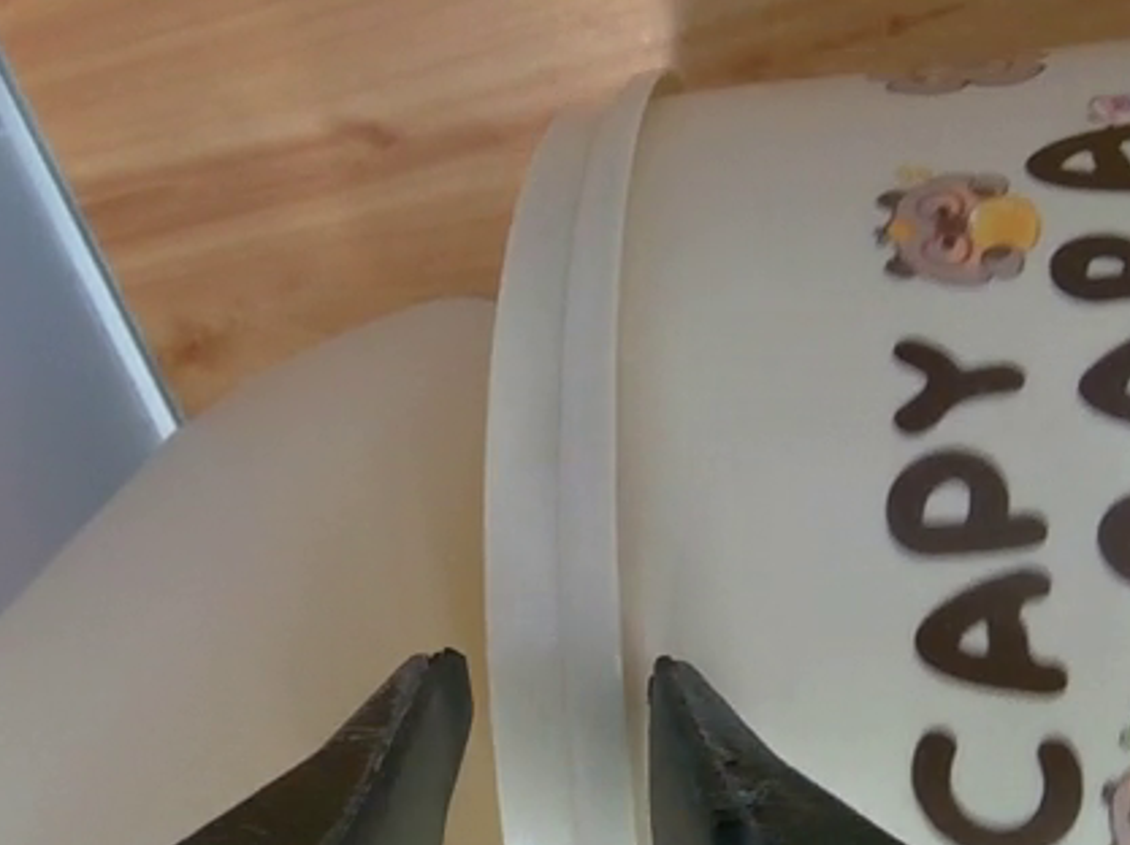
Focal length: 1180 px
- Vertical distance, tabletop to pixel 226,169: 0.00 m.
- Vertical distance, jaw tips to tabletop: 0.22 m.
